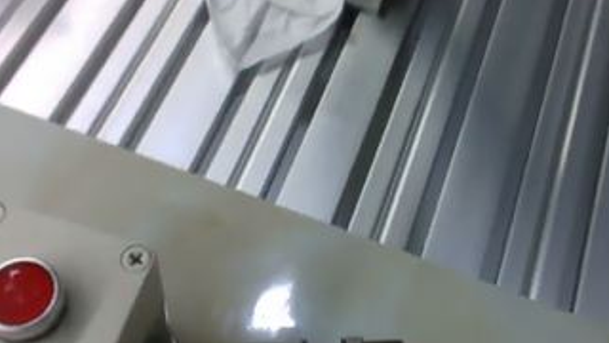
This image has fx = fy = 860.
1. Depth to the point at x=396, y=223, please. A rough figure will do.
44 centimeters
2. Ranking the point at x=394, y=288 and the point at x=107, y=244 by distance from the camera, which comes out farther?
the point at x=394, y=288
3. Of the two, the point at x=168, y=40 and the point at x=235, y=317, which is closest to the camera?
the point at x=235, y=317
4. The point at x=235, y=317 is how far from the point at x=391, y=281? A rough figure will do.
8 centimeters
5. Is the point at x=391, y=281 less than 60 centimeters away from where the picture was taken? Reply YES or NO.
YES
6. What distance separates the point at x=552, y=168 from the camera? A rough figure will do.
47 centimeters
7. Distance from the point at x=552, y=168 to the point at x=168, y=40? A rough figure will do.
23 centimeters
8. Next, the distance between the point at x=394, y=288 and the point at x=107, y=244. A rough figure will do.
15 centimeters
